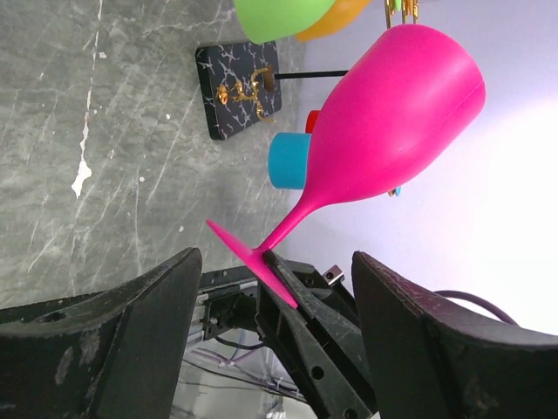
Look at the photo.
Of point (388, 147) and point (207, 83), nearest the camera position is point (388, 147).
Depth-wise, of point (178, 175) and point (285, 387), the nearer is point (178, 175).
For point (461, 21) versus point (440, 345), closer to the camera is point (440, 345).
